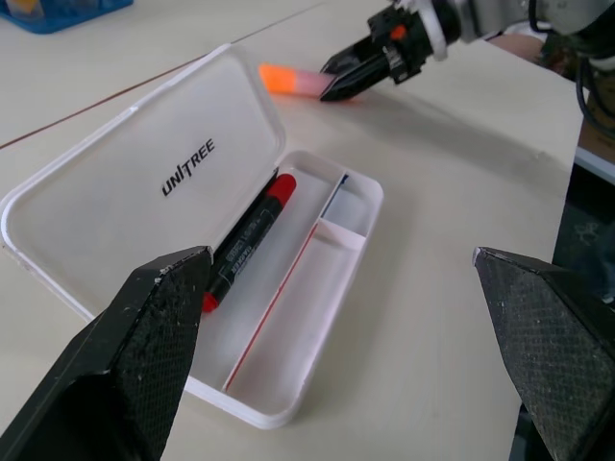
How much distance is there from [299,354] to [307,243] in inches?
3.16

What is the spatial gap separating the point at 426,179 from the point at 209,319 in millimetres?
228

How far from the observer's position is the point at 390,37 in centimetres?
34.5

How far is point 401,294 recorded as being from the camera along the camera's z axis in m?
0.26

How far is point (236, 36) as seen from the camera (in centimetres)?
43.3

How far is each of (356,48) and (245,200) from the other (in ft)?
0.70

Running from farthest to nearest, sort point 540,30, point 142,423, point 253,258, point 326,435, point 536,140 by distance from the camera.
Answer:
1. point 536,140
2. point 540,30
3. point 253,258
4. point 326,435
5. point 142,423

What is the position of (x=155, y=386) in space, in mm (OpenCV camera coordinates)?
(-27, 28, 67)

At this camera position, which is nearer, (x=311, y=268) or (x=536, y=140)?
(x=311, y=268)

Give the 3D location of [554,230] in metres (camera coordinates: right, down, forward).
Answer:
(0.225, -0.002, 0.342)

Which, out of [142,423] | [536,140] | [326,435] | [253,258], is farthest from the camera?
[536,140]

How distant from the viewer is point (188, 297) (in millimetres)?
85

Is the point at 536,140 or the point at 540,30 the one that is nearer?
the point at 540,30

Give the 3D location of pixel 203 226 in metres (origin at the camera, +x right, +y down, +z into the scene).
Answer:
(-0.065, -0.004, 0.235)

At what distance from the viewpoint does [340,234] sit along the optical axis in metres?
0.27

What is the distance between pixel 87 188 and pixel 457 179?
0.30m

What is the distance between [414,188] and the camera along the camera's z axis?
0.33m

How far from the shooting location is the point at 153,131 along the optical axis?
20.4 cm

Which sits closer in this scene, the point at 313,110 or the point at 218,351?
the point at 218,351

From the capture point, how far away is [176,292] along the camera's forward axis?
77 millimetres

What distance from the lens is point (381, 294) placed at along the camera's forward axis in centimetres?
25.8

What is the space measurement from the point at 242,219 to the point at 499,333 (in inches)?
7.33

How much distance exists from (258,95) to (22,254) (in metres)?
0.19
